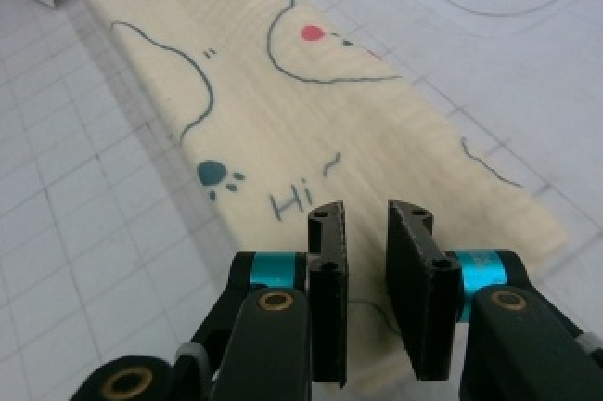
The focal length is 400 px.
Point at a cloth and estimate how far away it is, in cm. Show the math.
Position in the image: (307, 129)
Opposite edges: (219, 211), (390, 69)
Apparent size = √((390 − 219)² + (211 − 69)²) = 222 px
True size ≈ 7.6 cm
Depth = focal length × true size ÷ apparent size = 400 × 7.6 ÷ 222 = 13.7 cm
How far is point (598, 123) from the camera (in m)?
0.126
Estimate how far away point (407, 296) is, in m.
0.083
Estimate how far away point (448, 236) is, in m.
0.098
